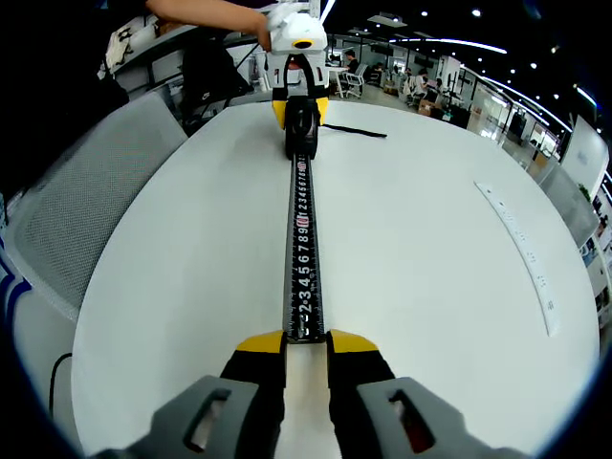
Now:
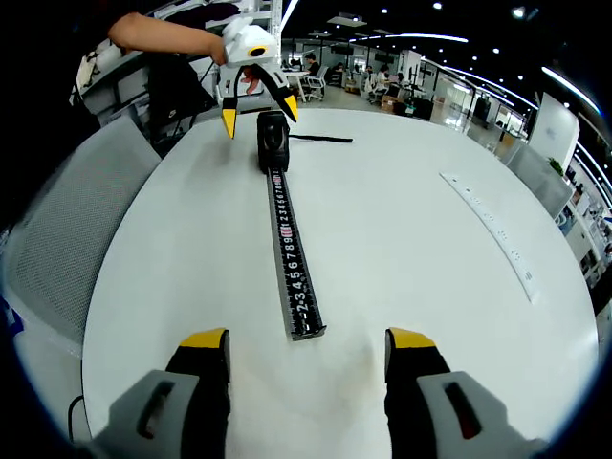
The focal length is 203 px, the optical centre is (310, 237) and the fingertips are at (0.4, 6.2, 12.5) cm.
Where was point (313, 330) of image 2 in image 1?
[312, 336]
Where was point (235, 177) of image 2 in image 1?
[261, 162]
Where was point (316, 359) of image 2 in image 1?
[312, 366]
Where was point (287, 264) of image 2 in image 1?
[297, 257]
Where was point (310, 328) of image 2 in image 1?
[309, 333]
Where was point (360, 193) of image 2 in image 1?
[388, 191]
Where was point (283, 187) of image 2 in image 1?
[307, 175]
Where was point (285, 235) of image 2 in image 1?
[300, 225]
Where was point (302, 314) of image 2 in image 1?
[304, 315]
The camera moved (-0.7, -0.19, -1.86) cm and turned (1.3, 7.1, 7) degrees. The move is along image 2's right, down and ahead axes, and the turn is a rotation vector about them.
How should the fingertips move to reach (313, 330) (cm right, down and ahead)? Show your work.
Match in image 1: (312, 336)
Lens distortion: too large to triangulate
Depth ≈ 13.2 cm
Right of the camera ≈ 0.2 cm
Down from the camera ≈ 6.6 cm
From the fingertips = (right, down, depth) - fingertips = (0.2, 6.6, 13.2) - (0.4, 6.2, 12.5) = (-0.2, 0.4, 0.7) cm
Would the fingertips close on that exact spot? maybe
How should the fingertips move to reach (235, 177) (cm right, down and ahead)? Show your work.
Match in image 1: (261, 162)
Lens distortion: too large to triangulate
Depth ≈ 28.6 cm
Right of the camera ≈ -11.4 cm
Down from the camera ≈ -9.1 cm
From the fingertips = (right, down, depth) - fingertips = (-11.4, -9.1, 28.6) - (0.4, 6.2, 12.5) = (-11.8, -15.3, 16.1) cm
Would the fingertips close on that exact spot? no
